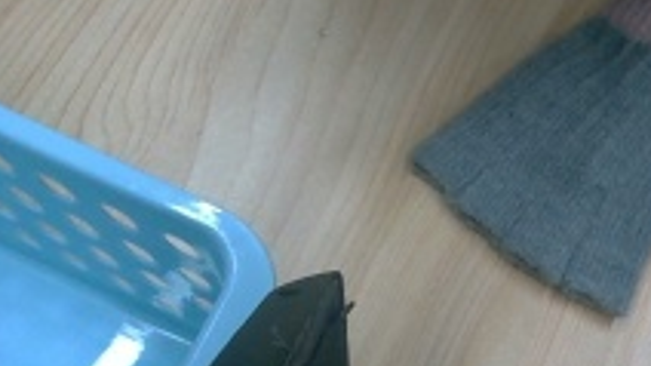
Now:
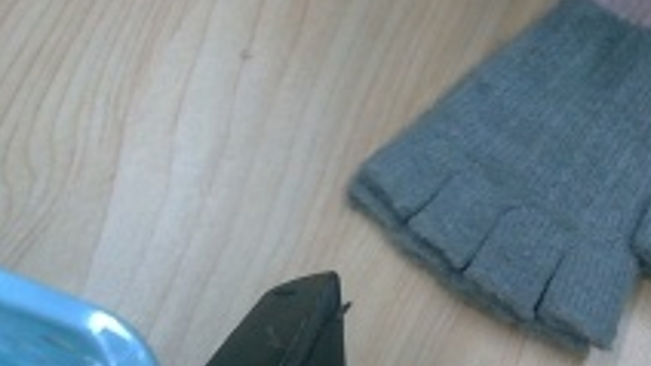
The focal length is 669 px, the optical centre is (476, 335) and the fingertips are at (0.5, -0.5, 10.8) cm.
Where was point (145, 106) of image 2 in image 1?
[231, 72]
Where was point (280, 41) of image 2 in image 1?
[354, 23]
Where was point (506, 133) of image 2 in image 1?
[540, 128]
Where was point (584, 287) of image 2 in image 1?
[607, 265]
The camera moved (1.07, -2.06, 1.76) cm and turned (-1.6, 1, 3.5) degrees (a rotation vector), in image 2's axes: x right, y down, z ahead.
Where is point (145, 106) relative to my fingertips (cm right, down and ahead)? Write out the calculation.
Match in image 1: (231, 72)
Lens distortion: small
With the camera's turn undone = (231, 72) rotated by (1.6, -1, -3.5) degrees = (198, 64)
Disparity in x = 198 - 145 = 53 px
Pixels from centre = 198 - 476 = -278 px
Depth = (focal length · move right - pixels from centre · move ahead) / disparity = (669 · 1.07 - (-278) · 1.76) / 53 = (715.83 - (-489.28)) / 53 = 1205.11 / 53 = 22.7 cm
Right of the camera = (x - centre x) · depth / focal length = (145 - 476) · 22.7 / 669 = -11.2 cm
Down from the camera = (y - centre y) · depth / focal length = (106 - 335) · 22.7 / 669 = -7.8 cm
From the fingertips = (right, down, depth) - fingertips = (-11.2, -7.8, 22.7) - (0.5, -0.5, 10.8) = (-11.7, -7.3, 11.9) cm
Would the fingertips close on that exact spot? no
